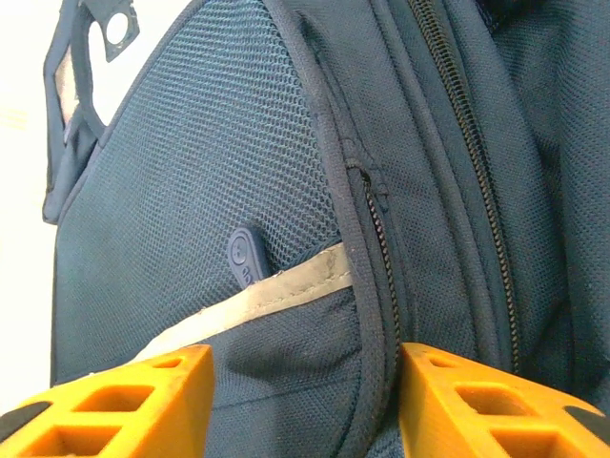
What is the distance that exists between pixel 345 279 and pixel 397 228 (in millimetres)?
18

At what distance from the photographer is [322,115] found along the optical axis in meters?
0.084

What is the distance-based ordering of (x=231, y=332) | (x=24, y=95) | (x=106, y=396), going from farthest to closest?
(x=24, y=95), (x=231, y=332), (x=106, y=396)

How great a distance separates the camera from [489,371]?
7.6 cm

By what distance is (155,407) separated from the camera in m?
0.063

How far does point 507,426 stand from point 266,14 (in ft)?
0.332

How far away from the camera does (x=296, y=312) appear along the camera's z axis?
0.087m

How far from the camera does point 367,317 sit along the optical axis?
0.078 m

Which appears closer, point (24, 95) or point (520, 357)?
point (520, 357)

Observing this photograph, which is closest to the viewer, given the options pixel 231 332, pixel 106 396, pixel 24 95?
pixel 106 396

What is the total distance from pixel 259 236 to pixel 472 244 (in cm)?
5.3

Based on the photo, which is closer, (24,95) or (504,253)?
(504,253)

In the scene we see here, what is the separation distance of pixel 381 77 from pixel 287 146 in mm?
29

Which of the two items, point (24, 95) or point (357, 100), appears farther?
point (24, 95)

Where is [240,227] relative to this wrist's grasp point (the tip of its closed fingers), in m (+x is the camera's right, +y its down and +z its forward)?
(-0.018, -0.036, 0.005)

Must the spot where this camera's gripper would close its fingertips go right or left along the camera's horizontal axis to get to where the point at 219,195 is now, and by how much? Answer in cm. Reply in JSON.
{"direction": "left", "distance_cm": 2.6}

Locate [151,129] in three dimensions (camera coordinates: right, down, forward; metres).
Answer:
(-0.055, -0.035, 0.131)

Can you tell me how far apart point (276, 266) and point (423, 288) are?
36mm

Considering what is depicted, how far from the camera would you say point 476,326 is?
0.091m

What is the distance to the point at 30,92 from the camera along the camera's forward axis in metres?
0.574

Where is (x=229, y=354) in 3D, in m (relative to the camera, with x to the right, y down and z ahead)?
(-0.021, 0.034, 0.100)

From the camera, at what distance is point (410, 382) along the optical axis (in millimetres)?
83

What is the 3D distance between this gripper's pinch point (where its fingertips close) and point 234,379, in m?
0.023

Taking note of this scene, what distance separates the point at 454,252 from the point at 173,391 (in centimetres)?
6.9

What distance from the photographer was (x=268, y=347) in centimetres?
9.2

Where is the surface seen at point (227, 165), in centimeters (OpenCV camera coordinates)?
(-2.2, -1.7, 10.4)

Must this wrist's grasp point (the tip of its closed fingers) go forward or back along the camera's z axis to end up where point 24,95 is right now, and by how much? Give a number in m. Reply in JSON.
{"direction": "forward", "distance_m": 0.476}
